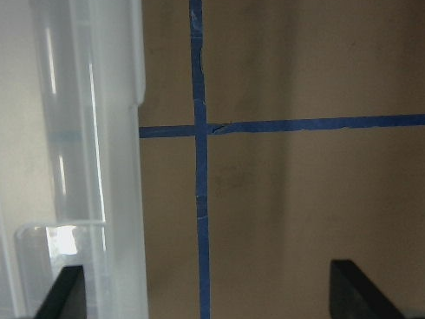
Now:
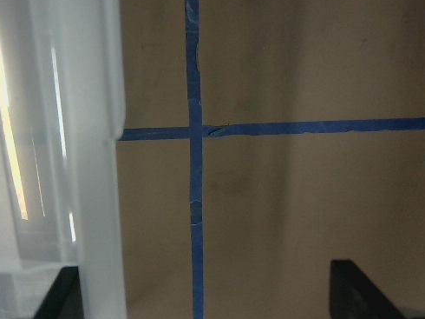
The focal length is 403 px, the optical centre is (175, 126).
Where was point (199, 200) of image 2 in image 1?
[204, 194]
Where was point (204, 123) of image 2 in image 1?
[208, 121]
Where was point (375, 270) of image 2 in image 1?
[373, 263]
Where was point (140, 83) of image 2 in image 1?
[149, 85]
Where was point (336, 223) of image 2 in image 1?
[334, 216]
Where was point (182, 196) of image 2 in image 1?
[189, 190]
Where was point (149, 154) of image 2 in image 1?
[158, 150]
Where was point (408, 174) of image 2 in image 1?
[399, 168]
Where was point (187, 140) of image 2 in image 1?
[193, 137]
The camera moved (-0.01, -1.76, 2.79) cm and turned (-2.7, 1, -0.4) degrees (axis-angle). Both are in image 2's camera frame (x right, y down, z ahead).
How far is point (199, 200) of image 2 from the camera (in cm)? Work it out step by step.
In image 1: (204, 194)
Lens distortion: small
Corrected for the turn = (204, 194) rotated by (2.7, -1, 0.4) degrees = (196, 175)
Disparity in y = 175 - 200 = -25 px
Pixels from centre = 175 - 126 = 49 px
Depth = (focal length * move down - pixels from centre * move ahead) / disparity = (403 * (-1.76) - 49 * 2.79) / (-25) = (-709.28 - 136.71) / (-25) = -845.99 / (-25) = 33.8 cm
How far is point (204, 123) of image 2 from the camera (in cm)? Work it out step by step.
In image 1: (208, 121)
Lens distortion: small
Corrected for the turn = (208, 121) rotated by (2.7, -1, 0.4) degrees = (201, 102)
Disparity in y = 102 - 123 = -21 px
Pixels from centre = 102 - 126 = -24 px
Depth = (focal length * move down - pixels from centre * move ahead) / disparity = (403 * (-1.76) - (-24) * 2.79) / (-21) = (-709.28 - (-66.96)) / (-21) = -642.32 / (-21) = 30.6 cm
